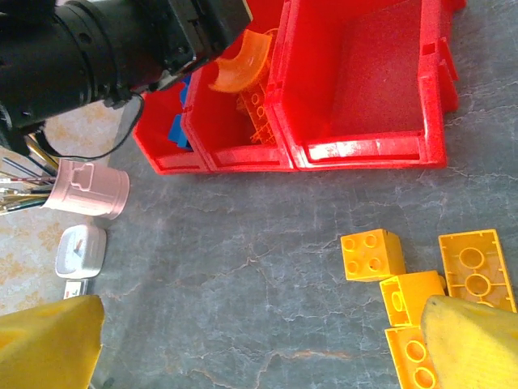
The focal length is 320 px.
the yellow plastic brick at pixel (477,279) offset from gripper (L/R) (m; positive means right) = +0.131
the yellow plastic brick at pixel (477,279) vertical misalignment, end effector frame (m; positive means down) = +0.059
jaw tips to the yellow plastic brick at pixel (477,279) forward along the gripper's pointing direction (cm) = 8.0
